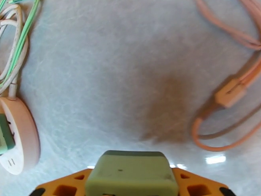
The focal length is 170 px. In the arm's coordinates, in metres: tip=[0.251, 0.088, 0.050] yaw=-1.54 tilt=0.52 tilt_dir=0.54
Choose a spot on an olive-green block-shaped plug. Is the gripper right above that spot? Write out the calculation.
Olive-green block-shaped plug: at (132, 174)
Spot straight below the gripper: (148, 145)
Gap right in the picture: about 0.004 m
Gap up in the picture: about 0.012 m (measured parallel to the ground, though from here the point appears below the landing spot)
Picture right, in the arm's axes = (cos(yaw), sin(yaw)) = (cos(-1.54), sin(-1.54)) = (0.031, -1.000)
Picture up, in the arm's axes = (-sin(yaw), cos(yaw)) = (1.000, 0.031)
Move = gap right * picture right + gap up * picture up = 0.004 * (0.031, -1.000) + 0.012 * (1.000, 0.031) = (0.012, -0.004) m
New position = tip + move = (0.251, 0.088) + (0.012, -0.004) = (0.263, 0.084) m
Length of the move = sqrt(0.012^2 + (-0.004)^2) = 0.013 m
Lined up (within 0.02 m)? 0.013 < 0.02, so yes
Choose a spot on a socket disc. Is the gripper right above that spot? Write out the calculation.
Socket disc: at (26, 128)
Spot straight below the gripper: (148, 145)
Gap right in the picture: about -0.128 m
Gap up in the picture: about 0.003 m
Picture right, in the arm's axes = (cos(yaw), sin(yaw)) = (cos(-1.54), sin(-1.54)) = (0.031, -1.000)
Picture up, in the arm's axes = (-sin(yaw), cos(yaw)) = (1.000, 0.031)
Move = gap right * picture right + gap up * picture up = -0.128 * (0.031, -1.000) + 0.003 * (1.000, 0.031) = (-0.001, 0.128) m
New position = tip + move = (0.251, 0.088) + (-0.001, 0.128) = (0.250, 0.216) m
Length of the move = sqrt((-0.001)^2 + 0.128^2) = 0.128 m
Lined up (within 0.02 m)? 0.128 >= 0.02, so no
